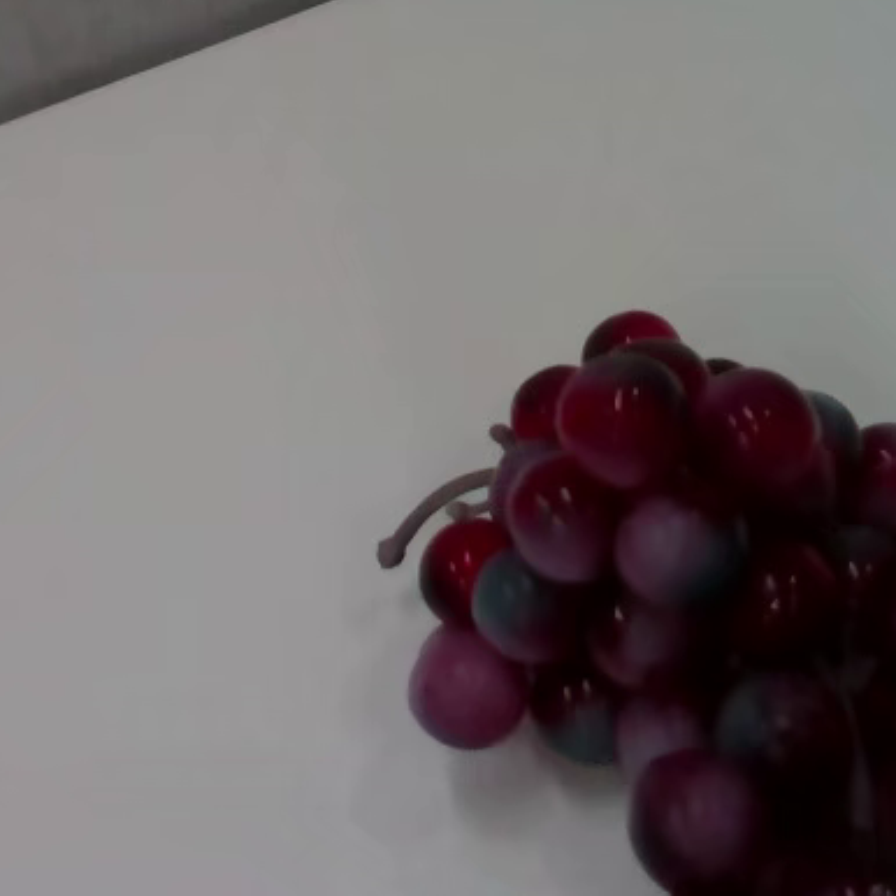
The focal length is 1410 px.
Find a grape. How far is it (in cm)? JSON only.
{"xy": [771, 618], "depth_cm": 17.2}
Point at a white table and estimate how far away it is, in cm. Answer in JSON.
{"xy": [147, 477], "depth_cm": 26.4}
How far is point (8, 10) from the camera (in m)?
0.36
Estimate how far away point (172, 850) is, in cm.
21.2
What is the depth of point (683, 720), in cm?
17.6
